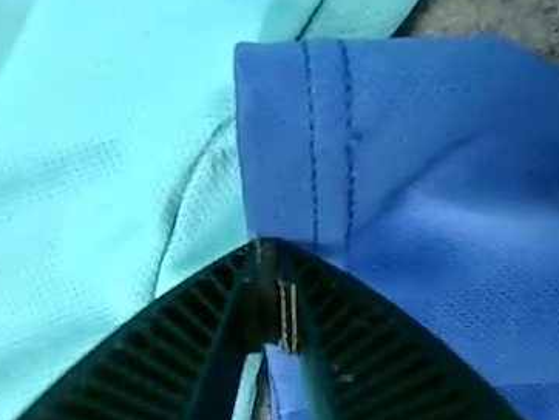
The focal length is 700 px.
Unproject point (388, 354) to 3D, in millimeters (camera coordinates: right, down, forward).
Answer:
(15, 19, 96)

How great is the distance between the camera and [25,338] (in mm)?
147

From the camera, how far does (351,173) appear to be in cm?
11.1

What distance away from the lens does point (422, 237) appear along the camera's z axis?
127mm

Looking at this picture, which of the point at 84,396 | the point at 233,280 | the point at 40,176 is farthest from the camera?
the point at 40,176

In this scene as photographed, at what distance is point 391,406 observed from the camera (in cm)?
8.8

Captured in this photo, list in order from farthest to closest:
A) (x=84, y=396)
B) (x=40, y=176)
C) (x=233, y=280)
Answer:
(x=40, y=176) → (x=233, y=280) → (x=84, y=396)

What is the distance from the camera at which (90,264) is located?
141 mm

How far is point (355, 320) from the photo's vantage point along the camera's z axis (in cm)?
10.3

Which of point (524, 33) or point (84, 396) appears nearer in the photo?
point (84, 396)

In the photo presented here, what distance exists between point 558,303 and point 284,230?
0.184ft

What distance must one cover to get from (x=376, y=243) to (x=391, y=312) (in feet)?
0.082

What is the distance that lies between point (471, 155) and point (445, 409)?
1.82 inches

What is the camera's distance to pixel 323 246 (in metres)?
0.123

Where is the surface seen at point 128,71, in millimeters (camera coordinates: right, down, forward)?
(-28, -25, 128)

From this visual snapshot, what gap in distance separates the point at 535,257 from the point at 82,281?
87 millimetres

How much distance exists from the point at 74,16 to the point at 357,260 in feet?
0.222

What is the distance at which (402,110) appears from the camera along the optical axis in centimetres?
10.5

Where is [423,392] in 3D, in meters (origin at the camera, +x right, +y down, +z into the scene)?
(0.018, 0.023, 0.089)

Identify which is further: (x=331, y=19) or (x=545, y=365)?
(x=545, y=365)

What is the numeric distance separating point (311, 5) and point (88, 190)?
5.7cm

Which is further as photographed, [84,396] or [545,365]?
[545,365]

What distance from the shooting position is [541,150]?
11.8cm
